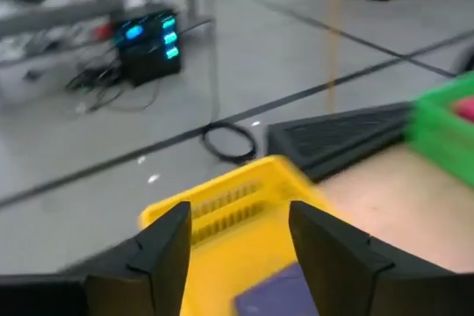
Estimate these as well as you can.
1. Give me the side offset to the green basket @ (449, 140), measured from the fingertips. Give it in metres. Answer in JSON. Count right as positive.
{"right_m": 0.208}
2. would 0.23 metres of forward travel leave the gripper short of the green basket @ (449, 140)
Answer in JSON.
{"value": false}
